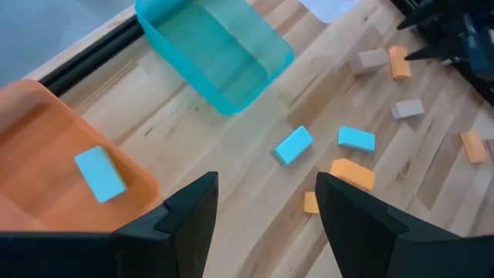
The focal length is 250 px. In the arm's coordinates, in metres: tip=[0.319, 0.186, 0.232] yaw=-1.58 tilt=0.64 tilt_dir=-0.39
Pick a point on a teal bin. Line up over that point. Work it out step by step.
Teal bin: pixel (217, 54)
Going straight down, the gripper lands at: (209, 196)
Offset right in the picture ~ 0.004 m
Offset up in the picture ~ 0.213 m
Picture right, in the arm's axes = (cos(yaw), sin(yaw)) = (cos(-1.58), sin(-1.58)) = (-0.009, -1.000)
Picture up, in the arm's axes = (-sin(yaw), cos(yaw)) = (1.000, -0.009)
Move = offset right * picture right + offset up * picture up = 0.004 * (-0.009, -1.000) + 0.213 * (1.000, -0.009) = (0.213, -0.006) m
New position = tip + move = (0.319, 0.186) + (0.213, -0.006) = (0.532, 0.180) m
Distance to move = sqrt(0.213**2 + (-0.006)**2) = 0.213 m
Lined up already (within 0.02 m)? 0.213 >= 0.02, so no
